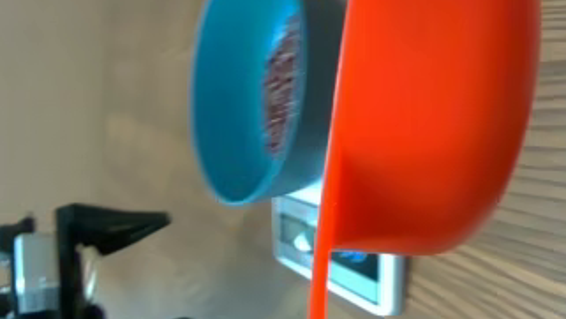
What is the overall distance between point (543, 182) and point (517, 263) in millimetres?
47

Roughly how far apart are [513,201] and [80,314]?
0.317 meters

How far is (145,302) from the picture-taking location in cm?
87.8

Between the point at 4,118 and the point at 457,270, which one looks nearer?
the point at 457,270

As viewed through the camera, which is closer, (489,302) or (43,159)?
(489,302)

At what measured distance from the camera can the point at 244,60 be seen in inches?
17.90

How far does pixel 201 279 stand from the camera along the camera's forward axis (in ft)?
2.273

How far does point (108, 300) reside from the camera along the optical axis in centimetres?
108.2

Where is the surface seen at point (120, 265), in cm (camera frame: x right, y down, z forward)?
(-27.9, 18.4, 100.9)

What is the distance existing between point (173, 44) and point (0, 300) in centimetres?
46.8

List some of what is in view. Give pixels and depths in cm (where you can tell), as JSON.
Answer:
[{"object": "scale", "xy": [346, 261]}, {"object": "bowl", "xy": [244, 76], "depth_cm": 45.8}]

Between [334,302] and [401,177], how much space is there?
372mm

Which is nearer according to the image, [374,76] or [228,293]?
[374,76]

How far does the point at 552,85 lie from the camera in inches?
11.42

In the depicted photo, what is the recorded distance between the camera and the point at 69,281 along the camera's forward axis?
0.431 meters

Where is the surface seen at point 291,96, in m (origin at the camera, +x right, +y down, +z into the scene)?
(0.007, -0.045, 0.412)

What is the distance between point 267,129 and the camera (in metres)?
0.451

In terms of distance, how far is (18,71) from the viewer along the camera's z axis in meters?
0.998
